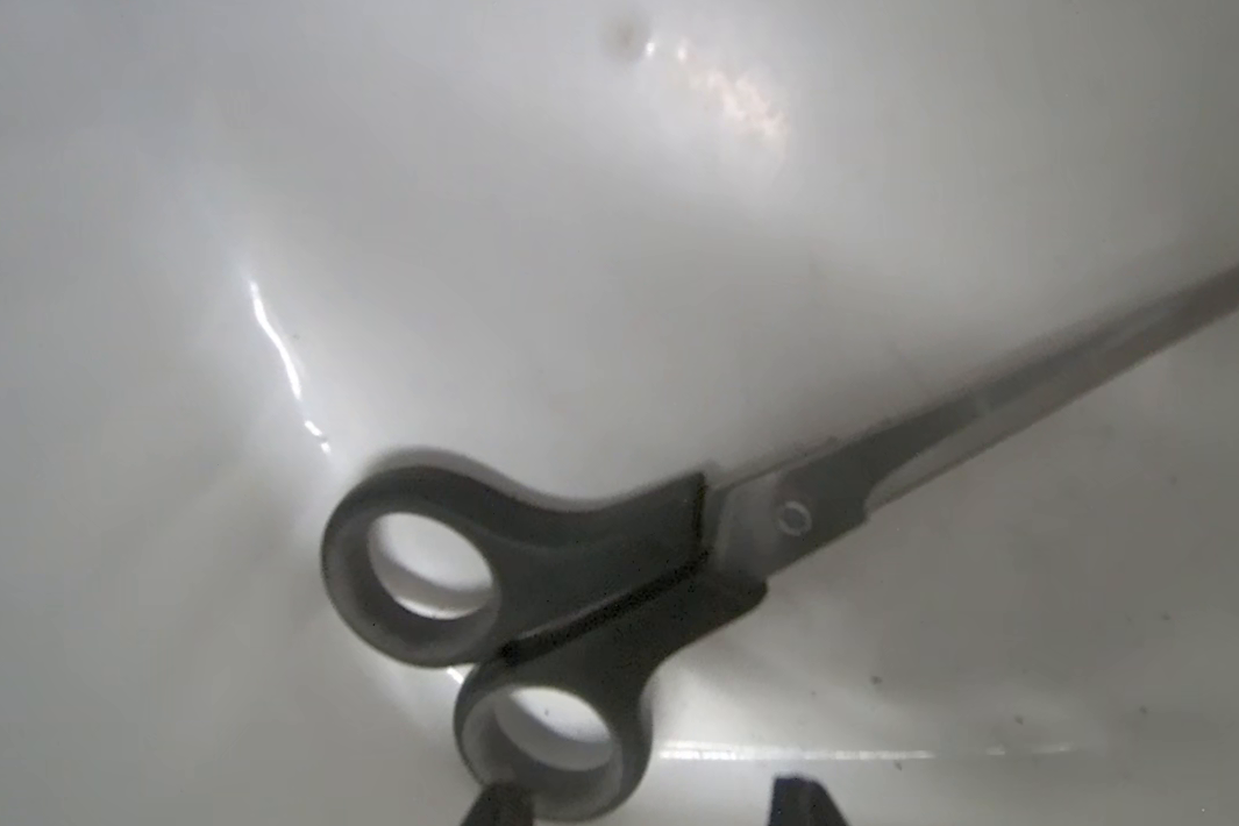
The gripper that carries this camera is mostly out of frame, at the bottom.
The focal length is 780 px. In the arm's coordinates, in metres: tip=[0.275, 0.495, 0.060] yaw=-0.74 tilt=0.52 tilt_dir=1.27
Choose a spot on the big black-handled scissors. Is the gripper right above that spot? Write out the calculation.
Big black-handled scissors: at (625, 578)
Where the gripper would land: (708, 698)
Error right in the picture ≈ -0.010 m
Error up in the picture ≈ 0.022 m
Picture right, in the arm's axes = (cos(yaw), sin(yaw)) = (cos(-0.74), sin(-0.74)) = (0.738, -0.674)
Picture up, in the arm's axes = (-sin(yaw), cos(yaw)) = (0.674, 0.738)
Move = error right × picture right + error up × picture up = -0.010 × (0.738, -0.674) + 0.022 × (0.674, 0.738) = (0.007, 0.023) m
New position = tip + move = (0.275, 0.495) + (0.007, 0.023) = (0.282, 0.518) m
Distance to move = √(0.007² + 0.023²) = 0.024 m
Lined up (within 0.02 m)? 0.024 ≥ 0.02, so no
